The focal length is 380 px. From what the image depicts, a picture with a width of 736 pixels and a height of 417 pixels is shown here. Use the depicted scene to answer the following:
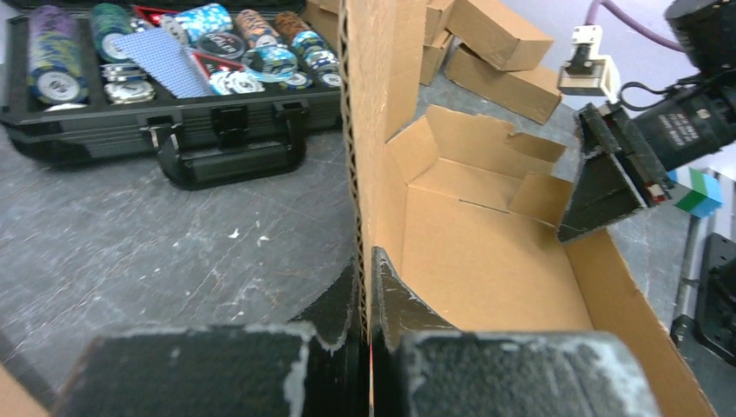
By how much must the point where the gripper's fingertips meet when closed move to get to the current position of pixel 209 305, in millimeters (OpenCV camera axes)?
(-120, 52, 128)

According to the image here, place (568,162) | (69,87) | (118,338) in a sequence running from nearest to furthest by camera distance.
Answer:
(118,338)
(69,87)
(568,162)

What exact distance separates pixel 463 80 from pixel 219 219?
45.7cm

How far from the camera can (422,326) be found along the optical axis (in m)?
0.076

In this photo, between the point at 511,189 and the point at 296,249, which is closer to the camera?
the point at 296,249

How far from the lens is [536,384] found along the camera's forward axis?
30 mm

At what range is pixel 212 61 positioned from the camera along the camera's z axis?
0.389m

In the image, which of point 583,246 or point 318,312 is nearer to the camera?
point 318,312

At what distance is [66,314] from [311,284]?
0.546 feet

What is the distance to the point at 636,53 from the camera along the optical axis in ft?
1.987

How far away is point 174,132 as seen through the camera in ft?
1.078

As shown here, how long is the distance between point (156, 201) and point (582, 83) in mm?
405

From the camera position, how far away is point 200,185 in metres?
0.344

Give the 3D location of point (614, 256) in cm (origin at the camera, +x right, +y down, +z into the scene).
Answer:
(21.7, 4.3, 33.7)

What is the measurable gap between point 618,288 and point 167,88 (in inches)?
17.56

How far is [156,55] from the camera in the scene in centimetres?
36.3

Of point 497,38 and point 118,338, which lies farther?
point 497,38

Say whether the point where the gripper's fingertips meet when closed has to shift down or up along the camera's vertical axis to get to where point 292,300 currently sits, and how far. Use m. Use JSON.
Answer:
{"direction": "down", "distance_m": 0.052}

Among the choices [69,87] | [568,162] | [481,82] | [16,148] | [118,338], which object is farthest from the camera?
[481,82]

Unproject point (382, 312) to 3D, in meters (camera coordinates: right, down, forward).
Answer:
(0.002, 0.023, 0.085)

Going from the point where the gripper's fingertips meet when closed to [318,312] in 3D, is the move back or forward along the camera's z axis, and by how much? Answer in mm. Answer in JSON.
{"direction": "back", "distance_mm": 64}

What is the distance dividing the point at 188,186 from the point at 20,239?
0.122 meters

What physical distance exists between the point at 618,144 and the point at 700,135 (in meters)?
0.056

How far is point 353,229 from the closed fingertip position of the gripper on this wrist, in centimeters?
21.8

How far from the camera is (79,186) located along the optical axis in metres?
0.323

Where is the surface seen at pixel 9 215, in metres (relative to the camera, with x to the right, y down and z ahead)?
(-0.284, 0.004, 0.291)

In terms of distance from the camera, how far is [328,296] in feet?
0.316
